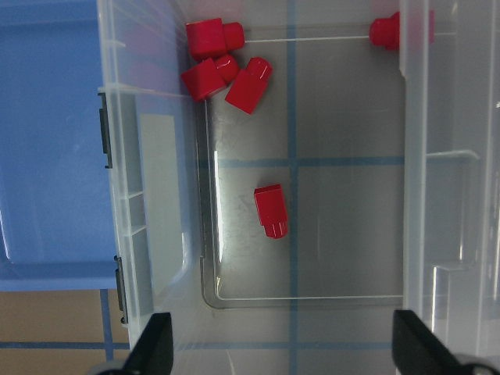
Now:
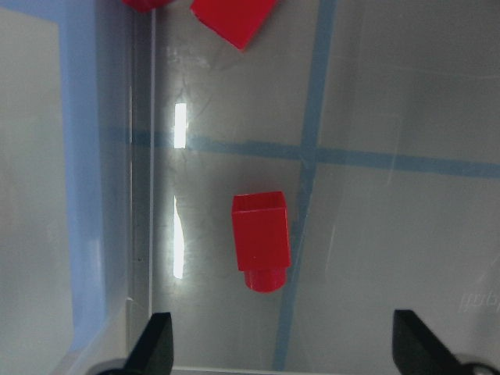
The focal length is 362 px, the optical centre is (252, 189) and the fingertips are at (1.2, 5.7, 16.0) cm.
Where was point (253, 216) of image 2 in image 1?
[265, 194]
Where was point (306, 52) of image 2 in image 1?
[284, 110]
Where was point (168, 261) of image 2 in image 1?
[222, 230]
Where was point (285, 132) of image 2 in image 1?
[278, 152]
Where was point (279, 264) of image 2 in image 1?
[282, 219]
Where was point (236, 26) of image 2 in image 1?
[247, 105]
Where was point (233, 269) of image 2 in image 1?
[259, 231]
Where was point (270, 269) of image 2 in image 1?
[278, 222]
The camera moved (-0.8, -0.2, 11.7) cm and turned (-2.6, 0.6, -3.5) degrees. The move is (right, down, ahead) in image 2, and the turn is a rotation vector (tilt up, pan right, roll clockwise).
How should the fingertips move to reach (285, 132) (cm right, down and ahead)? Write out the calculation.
In image 1: (278, 152)
Lens distortion: small
Corrected for the turn = (278, 152) rotated by (2.6, -0.6, 3.5) degrees = (277, 137)
Disparity in x = 277 − 285 = -8 px, too small to triangulate
Estimated depth ≈ 22.3 cm
Right of the camera = (x − centre x) × depth / focal length = (285 − 252) × 22.3 / 362 = 2.0 cm
Down from the camera = (y − centre y) × depth / focal length = (132 − 189) × 22.3 / 362 = -3.5 cm
From the fingertips = (right, down, depth) − fingertips = (2.0, -3.5, 22.3) − (1.2, 5.7, 16.0) = (0.8, -9.2, 6.3) cm
Between the fingers? no
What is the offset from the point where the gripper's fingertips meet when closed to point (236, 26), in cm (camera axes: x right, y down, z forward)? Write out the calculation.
In image 1: (247, 105)
Lens distortion: small
Corrected for the turn = (247, 105) rotated by (2.6, -0.6, 3.5) degrees = (249, 87)
Disparity in y = 87 − 26 = 61 px
Pixels from centre = 87 − 189 = -102 px
Depth = (focal length × move down − pixels from centre × move ahead) / disparity = (362 × (-0.2) − (-102) × 11.7) / 61 = (-72.4 − (-1193.4)) / 61 = 1121 / 61 = 18.4 cm
Right of the camera = (x − centre x) × depth / focal length = (236 − 252) × 18.4 / 362 = -0.8 cm
Down from the camera = (y − centre y) × depth / focal length = (26 − 189) × 18.4 / 362 = -8.3 cm
From the fingertips = (right, down, depth) − fingertips = (-0.8, -8.3, 18.4) − (1.2, 5.7, 16.0) = (-2.0, -14.0, 2.4) cm
Between the fingers? no
